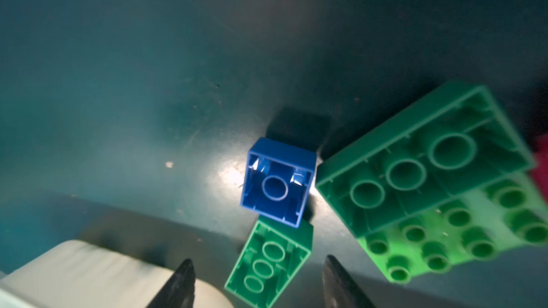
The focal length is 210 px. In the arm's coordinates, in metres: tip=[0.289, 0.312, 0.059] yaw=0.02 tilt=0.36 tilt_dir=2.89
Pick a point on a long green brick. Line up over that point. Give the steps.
Long green brick: pixel (269, 265)
Spot straight below the gripper: (267, 230)
Error right in the picture ≈ 0.003 m
Error up in the picture ≈ -0.022 m
Picture right, in the arm's axes = (cos(yaw), sin(yaw)) = (cos(0.02), sin(0.02)) = (1.000, 0.020)
Picture up, in the arm's axes = (-sin(yaw), cos(yaw)) = (-0.020, 1.000)
Move = error right · picture right + error up · picture up = 0.003 · (1.000, 0.020) + (-0.022) · (-0.020, 1.000) = (0.003, -0.022) m
Target = tip + move = (0.289, 0.312) + (0.003, -0.022) = (0.292, 0.290) m
Distance to move = √(0.003² + (-0.022)²) = 0.022 m
Lined up to begin with (within 0.02 m)? 0.022 ≥ 0.02, so no
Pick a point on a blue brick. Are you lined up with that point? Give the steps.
Blue brick: pixel (277, 184)
Spot straight below the gripper: (267, 230)
Error right in the picture ≈ 0.005 m
Error up in the picture ≈ 0.028 m
Picture right, in the arm's axes = (cos(yaw), sin(yaw)) = (cos(0.02), sin(0.02)) = (1.000, 0.020)
Picture up, in the arm's axes = (-sin(yaw), cos(yaw)) = (-0.020, 1.000)
Move = error right · picture right + error up · picture up = 0.005 · (1.000, 0.020) + 0.028 · (-0.020, 1.000) = (0.004, 0.028) m
Target = tip + move = (0.289, 0.312) + (0.004, 0.028) = (0.293, 0.340) m
Distance to move = √(0.004² + 0.028²) = 0.028 m
Lined up (within 0.02 m)? 0.028 ≥ 0.02, so no
